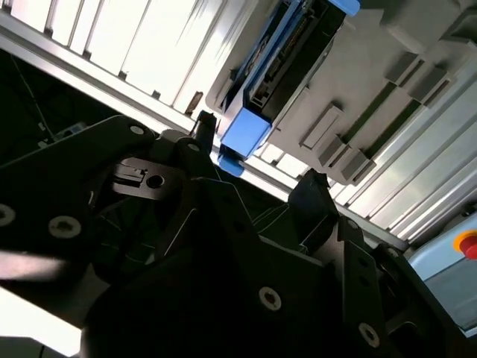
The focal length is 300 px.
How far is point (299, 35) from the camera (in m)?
0.152
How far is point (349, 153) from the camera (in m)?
0.328
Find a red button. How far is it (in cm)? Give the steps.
Position in the image: (467, 246)
Opposite edges: (468, 236), (468, 258)
Apparent size = 258 - 236 = 22 px
True size ~ 2.7 cm
Distance from the camera = focal length * true size / apparent size = 300 * 2.7 / 22 = 36.8 cm
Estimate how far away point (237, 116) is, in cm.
17.2
